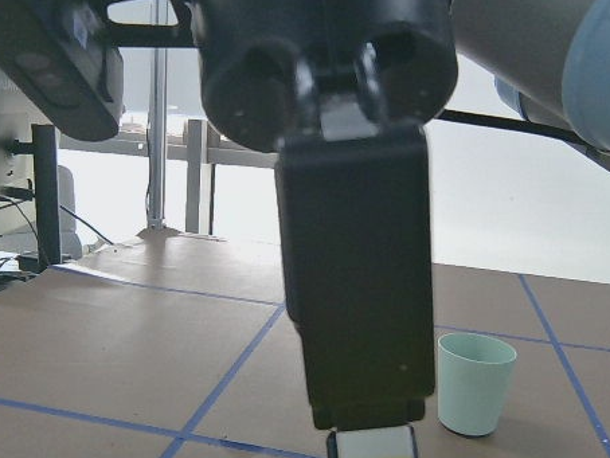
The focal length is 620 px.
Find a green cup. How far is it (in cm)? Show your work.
Location: (473, 361)
Opposite edges: (475, 436), (478, 335)
Apparent span = √((478 − 475)² + (436 − 335)²) = 101 px
Real span ≈ 10.1 cm
Depth = focal length × real span ÷ apparent span = 620 × 10.1 ÷ 101 = 62.0 cm
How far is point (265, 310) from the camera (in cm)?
93.0
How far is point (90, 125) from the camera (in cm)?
20.7
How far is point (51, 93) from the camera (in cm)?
18.9
